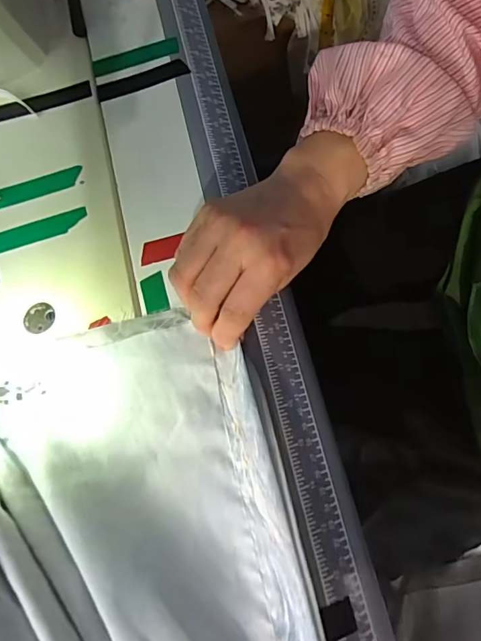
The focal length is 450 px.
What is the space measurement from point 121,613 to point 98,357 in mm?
147

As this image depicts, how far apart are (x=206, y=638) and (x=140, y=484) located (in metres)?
0.088

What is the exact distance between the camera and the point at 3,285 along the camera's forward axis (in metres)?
0.364

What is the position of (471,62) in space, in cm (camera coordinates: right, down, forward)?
(16.0, -17.9, 26.9)

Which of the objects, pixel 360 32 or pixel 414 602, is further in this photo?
pixel 360 32

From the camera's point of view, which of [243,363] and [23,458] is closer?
[243,363]

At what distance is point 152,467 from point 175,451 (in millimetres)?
17

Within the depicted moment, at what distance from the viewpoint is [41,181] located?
0.372 m

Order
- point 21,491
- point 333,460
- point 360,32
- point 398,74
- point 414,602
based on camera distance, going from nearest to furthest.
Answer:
1. point 398,74
2. point 21,491
3. point 333,460
4. point 414,602
5. point 360,32

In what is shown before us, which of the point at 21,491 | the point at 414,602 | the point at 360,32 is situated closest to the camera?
the point at 21,491

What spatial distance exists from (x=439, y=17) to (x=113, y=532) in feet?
1.280

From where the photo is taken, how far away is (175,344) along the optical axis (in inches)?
12.72

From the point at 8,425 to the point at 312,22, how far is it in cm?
58.3

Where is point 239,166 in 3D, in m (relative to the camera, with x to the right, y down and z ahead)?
(0.000, -0.128, 0.352)

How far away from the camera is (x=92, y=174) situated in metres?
0.362

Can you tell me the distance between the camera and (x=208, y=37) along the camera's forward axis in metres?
0.386

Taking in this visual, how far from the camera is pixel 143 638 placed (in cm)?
27.0

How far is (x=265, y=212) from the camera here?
0.886ft

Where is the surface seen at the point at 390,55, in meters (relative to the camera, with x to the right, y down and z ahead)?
(0.102, -0.182, 0.271)

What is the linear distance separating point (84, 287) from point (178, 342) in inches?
3.43

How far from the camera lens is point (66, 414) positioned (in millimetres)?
331

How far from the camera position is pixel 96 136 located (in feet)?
1.194

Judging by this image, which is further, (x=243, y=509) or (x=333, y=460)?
(x=333, y=460)
